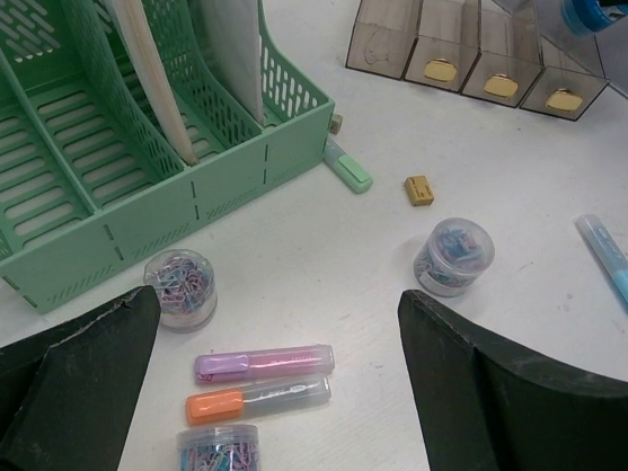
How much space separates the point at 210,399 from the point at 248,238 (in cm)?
16.4

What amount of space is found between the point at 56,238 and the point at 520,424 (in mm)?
338

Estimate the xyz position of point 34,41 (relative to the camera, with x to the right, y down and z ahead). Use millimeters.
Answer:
(-294, -205, 453)

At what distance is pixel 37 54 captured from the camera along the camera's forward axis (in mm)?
465

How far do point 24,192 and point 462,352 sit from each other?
1.561ft

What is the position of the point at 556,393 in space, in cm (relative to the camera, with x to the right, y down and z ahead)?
(3.4, 2.2, 6.3)

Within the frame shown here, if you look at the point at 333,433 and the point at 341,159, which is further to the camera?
the point at 341,159

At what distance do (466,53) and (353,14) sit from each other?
0.673 ft

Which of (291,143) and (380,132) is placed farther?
(380,132)

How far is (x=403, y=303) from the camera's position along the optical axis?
0.487 feet

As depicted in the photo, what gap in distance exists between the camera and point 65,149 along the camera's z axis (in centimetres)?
47.0

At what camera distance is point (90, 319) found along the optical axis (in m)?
0.107

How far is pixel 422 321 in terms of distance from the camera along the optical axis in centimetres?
12.5

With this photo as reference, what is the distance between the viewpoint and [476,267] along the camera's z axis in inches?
15.92

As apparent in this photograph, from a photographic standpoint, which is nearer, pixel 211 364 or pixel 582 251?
pixel 211 364

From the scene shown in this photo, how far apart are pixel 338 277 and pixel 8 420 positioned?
1.221ft

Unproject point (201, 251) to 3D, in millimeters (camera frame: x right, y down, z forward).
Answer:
(-111, 16, 430)

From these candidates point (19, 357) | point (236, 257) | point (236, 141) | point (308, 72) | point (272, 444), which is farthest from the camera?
point (308, 72)

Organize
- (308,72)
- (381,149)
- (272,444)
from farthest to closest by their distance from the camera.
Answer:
(308,72) > (381,149) > (272,444)

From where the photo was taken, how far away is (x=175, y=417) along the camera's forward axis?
34.7 cm

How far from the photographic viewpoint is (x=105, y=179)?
0.456 meters

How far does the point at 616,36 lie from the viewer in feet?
2.245

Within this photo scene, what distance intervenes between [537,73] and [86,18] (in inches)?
19.95
